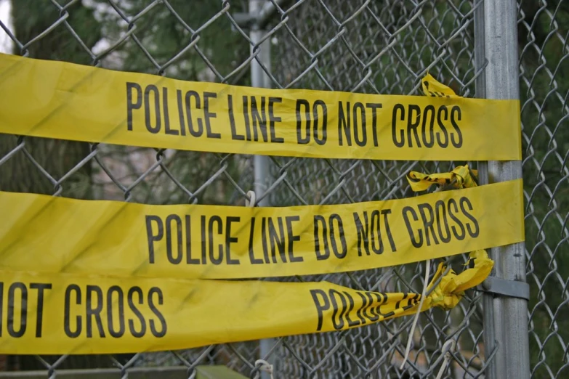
How much length does the wire tie on fence at (418, 313) have?
5.5 inches
